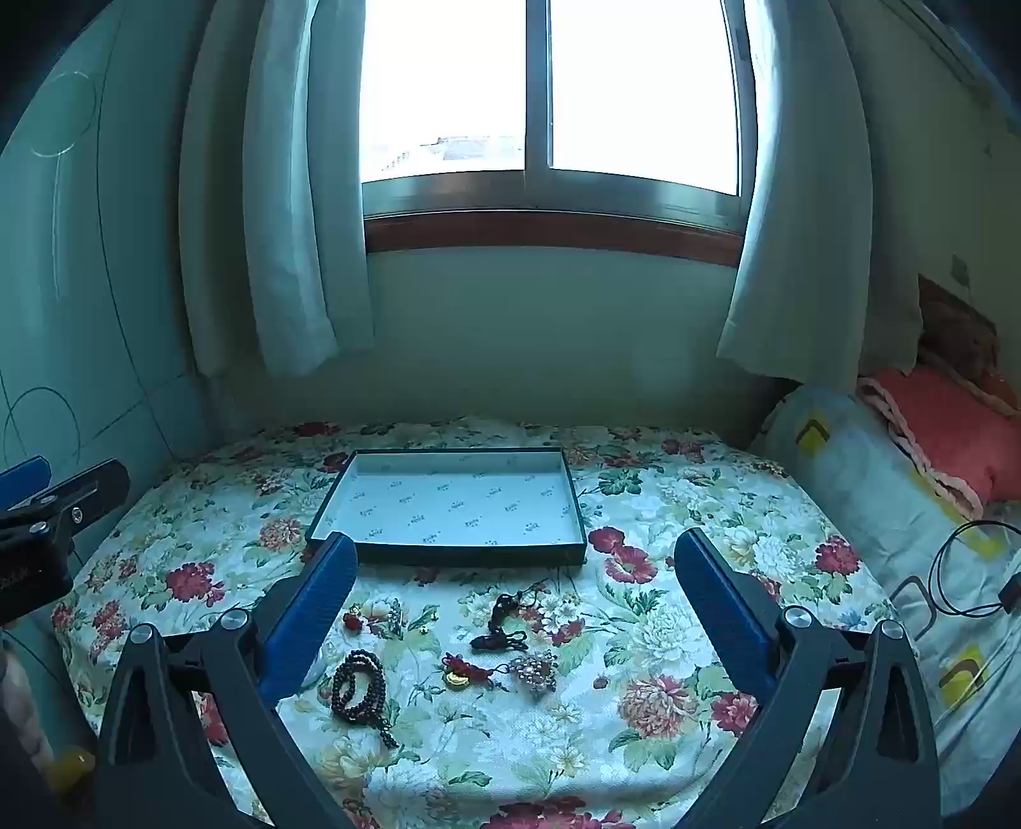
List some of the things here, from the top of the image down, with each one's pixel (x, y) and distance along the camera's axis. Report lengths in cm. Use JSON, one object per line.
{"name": "shallow rectangular box", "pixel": [517, 507], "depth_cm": 52.4}
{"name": "black cord necklace", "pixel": [505, 605], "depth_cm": 36.8}
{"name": "clear beaded bracelet", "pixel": [537, 671], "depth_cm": 29.3}
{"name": "patterned bedding", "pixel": [642, 711], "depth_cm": 26.0}
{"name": "dark beaded bracelet", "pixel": [368, 712], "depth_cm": 25.3}

